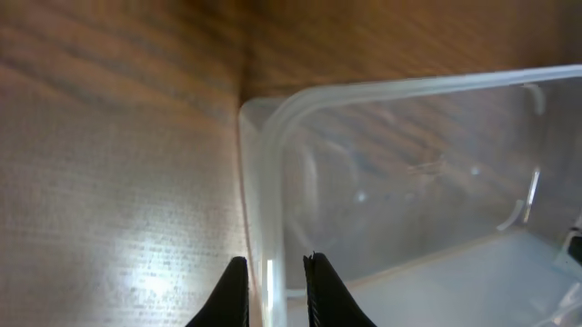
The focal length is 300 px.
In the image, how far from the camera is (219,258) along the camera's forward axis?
0.20 m

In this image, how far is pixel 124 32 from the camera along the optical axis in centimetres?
14.5

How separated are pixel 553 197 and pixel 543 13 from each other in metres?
0.20

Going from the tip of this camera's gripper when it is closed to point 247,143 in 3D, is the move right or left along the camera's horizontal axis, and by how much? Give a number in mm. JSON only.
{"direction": "left", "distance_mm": 27}

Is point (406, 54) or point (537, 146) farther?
point (537, 146)

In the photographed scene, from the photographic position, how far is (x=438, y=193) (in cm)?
25.7

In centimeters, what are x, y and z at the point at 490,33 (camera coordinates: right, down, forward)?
(15.5, -10.3, 22.9)

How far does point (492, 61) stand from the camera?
0.24 metres

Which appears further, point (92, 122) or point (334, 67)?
point (334, 67)

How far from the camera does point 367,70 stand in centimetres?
19.9

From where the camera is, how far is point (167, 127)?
0.540 ft

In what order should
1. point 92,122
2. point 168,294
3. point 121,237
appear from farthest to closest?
point 168,294 > point 121,237 > point 92,122

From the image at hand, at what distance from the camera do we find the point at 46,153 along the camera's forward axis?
148mm

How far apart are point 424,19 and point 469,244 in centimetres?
21.9

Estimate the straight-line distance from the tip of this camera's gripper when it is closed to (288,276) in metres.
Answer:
0.14

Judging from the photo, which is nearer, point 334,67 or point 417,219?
point 334,67

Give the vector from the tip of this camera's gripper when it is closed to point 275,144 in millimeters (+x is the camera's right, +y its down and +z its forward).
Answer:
(-10, -45, 84)

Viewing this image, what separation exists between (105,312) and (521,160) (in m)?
0.37

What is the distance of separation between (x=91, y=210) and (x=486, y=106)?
30.0cm

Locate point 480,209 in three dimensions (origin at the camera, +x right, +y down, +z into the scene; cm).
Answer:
(18.3, 4.4, 28.5)

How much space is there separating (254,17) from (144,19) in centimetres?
5.6

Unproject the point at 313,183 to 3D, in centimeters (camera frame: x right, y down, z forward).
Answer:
(1.3, 1.3, 19.4)

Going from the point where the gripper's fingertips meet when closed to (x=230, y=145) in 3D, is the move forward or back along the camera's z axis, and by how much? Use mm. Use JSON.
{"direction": "forward", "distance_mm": 85}

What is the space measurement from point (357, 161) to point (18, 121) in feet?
0.63

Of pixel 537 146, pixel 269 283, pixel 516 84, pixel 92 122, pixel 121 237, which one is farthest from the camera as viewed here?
pixel 537 146

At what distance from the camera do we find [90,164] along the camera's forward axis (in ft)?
0.51

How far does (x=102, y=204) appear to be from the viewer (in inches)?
6.43
